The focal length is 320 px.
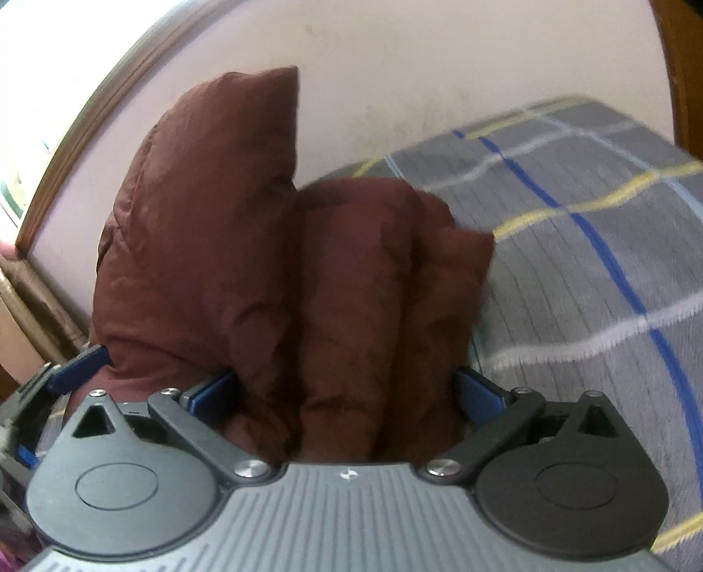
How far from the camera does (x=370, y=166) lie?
42.6cm

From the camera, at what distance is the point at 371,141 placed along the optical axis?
1.548 feet

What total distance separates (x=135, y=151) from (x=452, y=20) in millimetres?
577

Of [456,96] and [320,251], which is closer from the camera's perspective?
[320,251]

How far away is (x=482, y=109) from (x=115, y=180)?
0.676 meters

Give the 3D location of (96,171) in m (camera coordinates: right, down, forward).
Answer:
(-0.516, -0.257, 0.494)

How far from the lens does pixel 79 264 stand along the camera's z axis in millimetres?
635

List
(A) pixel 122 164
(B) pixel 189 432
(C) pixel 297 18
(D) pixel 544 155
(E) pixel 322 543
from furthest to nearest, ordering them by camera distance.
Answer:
(A) pixel 122 164, (C) pixel 297 18, (D) pixel 544 155, (B) pixel 189 432, (E) pixel 322 543

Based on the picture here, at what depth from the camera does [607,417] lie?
2.56 inches

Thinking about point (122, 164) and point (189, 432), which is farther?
point (122, 164)

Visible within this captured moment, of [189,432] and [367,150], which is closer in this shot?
[189,432]

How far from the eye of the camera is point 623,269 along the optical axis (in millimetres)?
143

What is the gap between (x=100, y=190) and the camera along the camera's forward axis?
20.54 inches

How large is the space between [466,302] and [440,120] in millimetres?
398

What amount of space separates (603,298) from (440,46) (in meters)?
0.424

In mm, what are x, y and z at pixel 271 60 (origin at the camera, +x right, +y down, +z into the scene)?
(-117, -352, 393)

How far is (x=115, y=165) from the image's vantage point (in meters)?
0.492

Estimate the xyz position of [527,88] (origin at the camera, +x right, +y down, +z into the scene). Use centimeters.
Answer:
(27.3, -32.2, 38.2)

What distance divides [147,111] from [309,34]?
0.307m

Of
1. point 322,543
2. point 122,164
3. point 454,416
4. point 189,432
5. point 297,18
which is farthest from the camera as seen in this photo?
point 122,164

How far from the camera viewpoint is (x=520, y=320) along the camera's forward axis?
0.158m

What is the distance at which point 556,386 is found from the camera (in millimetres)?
125

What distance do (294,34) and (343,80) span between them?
10.6 centimetres
